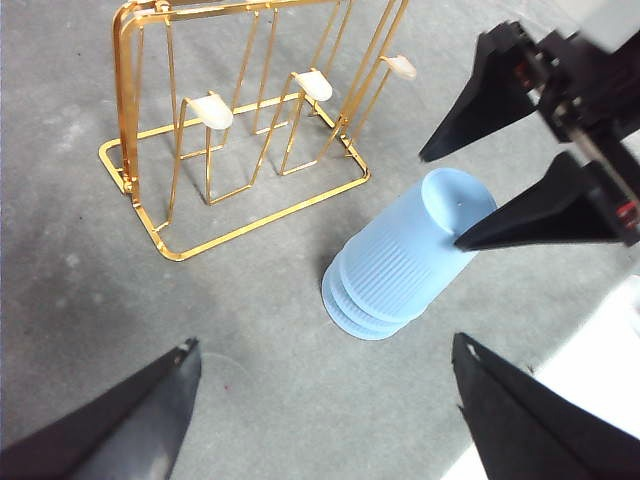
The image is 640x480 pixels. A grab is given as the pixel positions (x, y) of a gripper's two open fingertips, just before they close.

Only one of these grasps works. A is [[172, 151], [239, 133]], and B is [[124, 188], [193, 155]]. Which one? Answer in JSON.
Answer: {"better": "A", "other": "finger_hits_object"}

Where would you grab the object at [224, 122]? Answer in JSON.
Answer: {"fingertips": [[164, 151], [239, 125]]}

